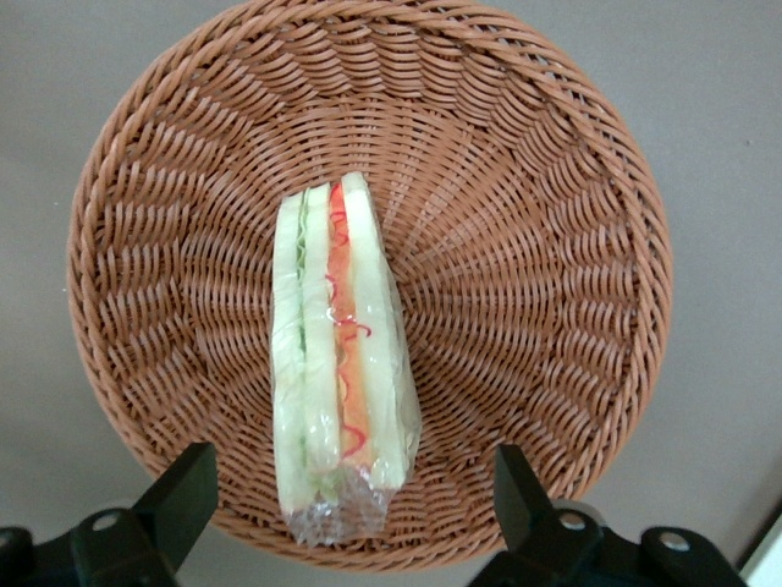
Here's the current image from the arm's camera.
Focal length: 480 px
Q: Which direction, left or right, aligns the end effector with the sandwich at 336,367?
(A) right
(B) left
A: B
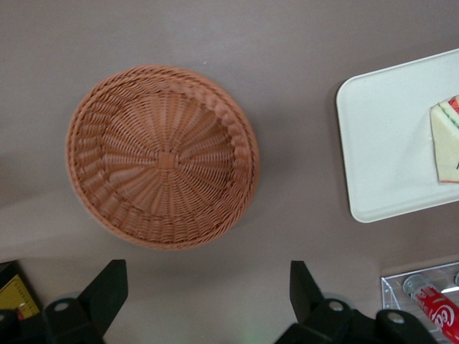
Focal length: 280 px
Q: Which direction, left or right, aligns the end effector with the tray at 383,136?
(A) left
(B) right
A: B
